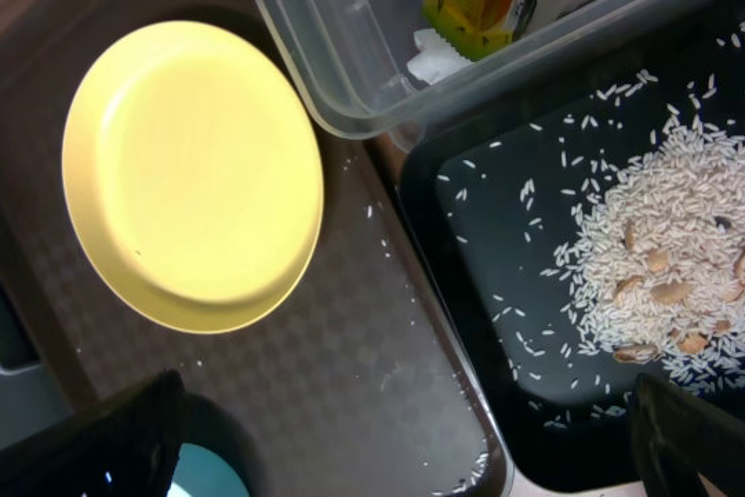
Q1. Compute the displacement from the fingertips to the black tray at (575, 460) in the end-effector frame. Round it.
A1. 10 cm right, 14 cm down, 10 cm forward.

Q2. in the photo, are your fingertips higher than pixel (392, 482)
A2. Yes.

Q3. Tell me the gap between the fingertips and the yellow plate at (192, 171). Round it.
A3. Around 25 cm.

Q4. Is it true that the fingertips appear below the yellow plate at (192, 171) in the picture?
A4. Yes.

